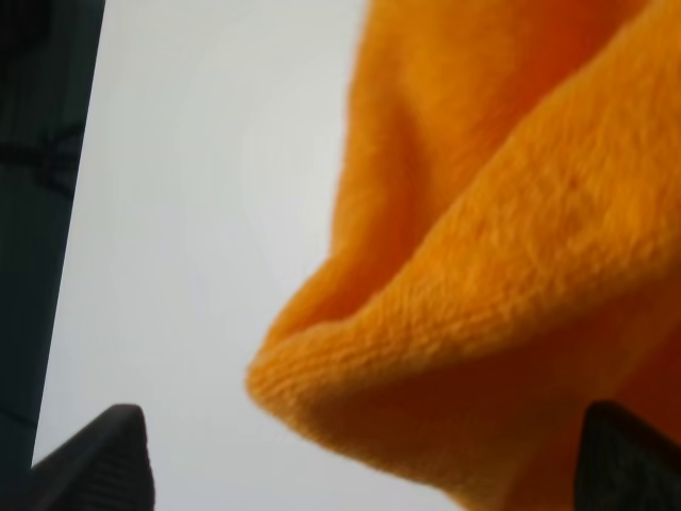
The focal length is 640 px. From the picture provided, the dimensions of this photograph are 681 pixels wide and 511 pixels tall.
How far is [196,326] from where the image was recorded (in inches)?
15.48

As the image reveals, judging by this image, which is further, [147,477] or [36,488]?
[147,477]

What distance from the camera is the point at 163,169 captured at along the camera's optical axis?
0.433 metres

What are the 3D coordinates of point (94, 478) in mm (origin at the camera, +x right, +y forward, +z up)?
(-36, 96, -32)

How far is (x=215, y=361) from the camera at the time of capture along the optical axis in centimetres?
37.5

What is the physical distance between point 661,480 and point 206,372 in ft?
1.046

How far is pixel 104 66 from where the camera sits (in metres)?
0.514

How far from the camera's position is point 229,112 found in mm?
373

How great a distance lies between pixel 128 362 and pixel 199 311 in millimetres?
105

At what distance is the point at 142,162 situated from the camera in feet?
1.501

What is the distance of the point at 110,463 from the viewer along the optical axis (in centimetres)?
10.1

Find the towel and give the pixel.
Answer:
[500,245]

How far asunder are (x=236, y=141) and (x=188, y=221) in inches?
2.70

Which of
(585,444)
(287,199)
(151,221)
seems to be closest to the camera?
(585,444)

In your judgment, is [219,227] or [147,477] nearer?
[147,477]

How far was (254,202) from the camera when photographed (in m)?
0.351

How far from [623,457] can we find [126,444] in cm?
7.9

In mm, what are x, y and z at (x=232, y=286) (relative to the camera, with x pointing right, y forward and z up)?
(-60, 364, -15)
